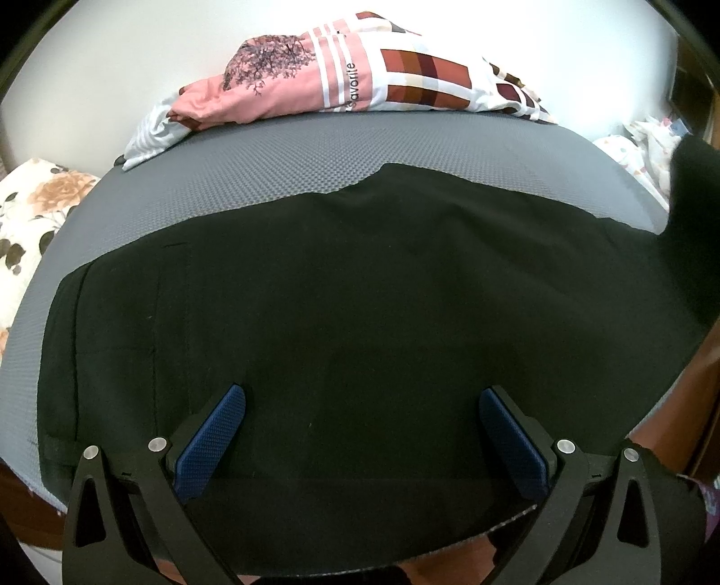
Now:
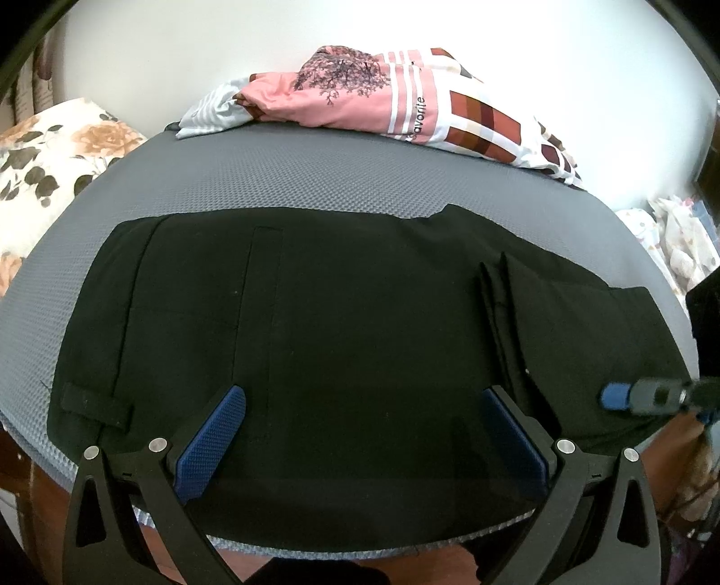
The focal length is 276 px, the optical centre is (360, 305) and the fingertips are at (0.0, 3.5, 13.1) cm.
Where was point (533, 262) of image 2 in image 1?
[498, 205]
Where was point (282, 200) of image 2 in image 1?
[212, 206]
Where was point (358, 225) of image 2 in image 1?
[268, 213]
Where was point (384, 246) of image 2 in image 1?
[298, 227]
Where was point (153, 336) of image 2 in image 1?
[93, 377]
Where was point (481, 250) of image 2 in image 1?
[423, 205]
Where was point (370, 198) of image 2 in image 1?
[301, 178]
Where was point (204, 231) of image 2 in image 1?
[119, 265]
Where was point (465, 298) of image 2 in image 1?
[412, 261]
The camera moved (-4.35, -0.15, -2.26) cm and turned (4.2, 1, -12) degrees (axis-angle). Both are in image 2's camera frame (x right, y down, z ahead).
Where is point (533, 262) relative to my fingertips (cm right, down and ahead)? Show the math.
In image 1: (498, 205)
Lens distortion: too large to triangulate
Depth ≈ 21.0 cm
Right of the camera ≈ 15.4 cm
Down from the camera ≈ -3.8 cm
From the fingertips = (right, down, depth) − fingertips = (15.4, -3.8, 21.0) − (0.0, 3.5, 13.1) = (15.4, -7.3, 7.9) cm
Between the fingers? no
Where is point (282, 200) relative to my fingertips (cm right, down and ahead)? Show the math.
In image 1: (212, 206)
Lens distortion: too large to triangulate
Depth ≈ 23.9 cm
Right of the camera ≈ -7.3 cm
Down from the camera ≈ -9.8 cm
From the fingertips = (right, down, depth) − fingertips = (-7.3, -9.8, 23.9) − (0.0, 3.5, 13.1) = (-7.3, -13.3, 10.8) cm
Between the fingers? no
